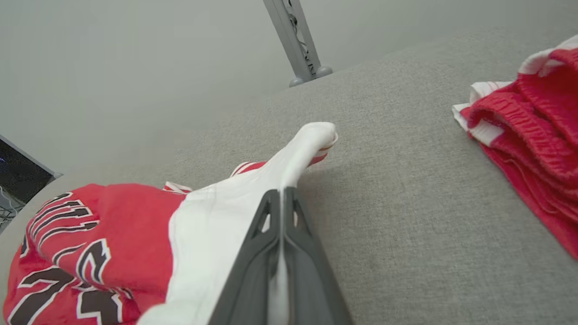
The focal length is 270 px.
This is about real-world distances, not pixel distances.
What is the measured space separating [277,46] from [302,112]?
347 mm

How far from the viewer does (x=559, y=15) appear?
0.267 m

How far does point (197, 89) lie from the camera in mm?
667

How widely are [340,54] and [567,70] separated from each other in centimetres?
49.1

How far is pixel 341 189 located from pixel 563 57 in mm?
152

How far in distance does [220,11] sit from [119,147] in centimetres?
54.2

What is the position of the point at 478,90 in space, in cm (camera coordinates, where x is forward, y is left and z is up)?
(19.8, -13.9, 5.3)

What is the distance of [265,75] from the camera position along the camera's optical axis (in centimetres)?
63.7

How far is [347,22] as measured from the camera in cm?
55.2

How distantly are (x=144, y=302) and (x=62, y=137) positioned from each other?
904 mm

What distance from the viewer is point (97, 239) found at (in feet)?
0.527

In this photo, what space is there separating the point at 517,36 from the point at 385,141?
0.190 m

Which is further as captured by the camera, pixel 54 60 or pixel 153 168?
pixel 54 60

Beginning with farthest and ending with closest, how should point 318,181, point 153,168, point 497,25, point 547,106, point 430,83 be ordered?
point 153,168 > point 497,25 > point 430,83 > point 318,181 > point 547,106

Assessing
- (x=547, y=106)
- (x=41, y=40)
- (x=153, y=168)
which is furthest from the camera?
(x=41, y=40)

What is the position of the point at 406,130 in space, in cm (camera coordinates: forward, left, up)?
(22.5, -9.7, 2.7)

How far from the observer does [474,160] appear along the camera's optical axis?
7.23 inches

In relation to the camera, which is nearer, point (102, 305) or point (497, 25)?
point (102, 305)

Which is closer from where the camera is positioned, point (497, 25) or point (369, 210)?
point (369, 210)

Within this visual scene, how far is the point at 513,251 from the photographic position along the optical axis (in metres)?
0.142

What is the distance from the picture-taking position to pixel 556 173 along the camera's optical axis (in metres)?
0.130

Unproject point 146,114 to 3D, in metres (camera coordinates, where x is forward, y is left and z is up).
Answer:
(0.723, 0.395, 0.132)

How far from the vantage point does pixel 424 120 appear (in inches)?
8.87
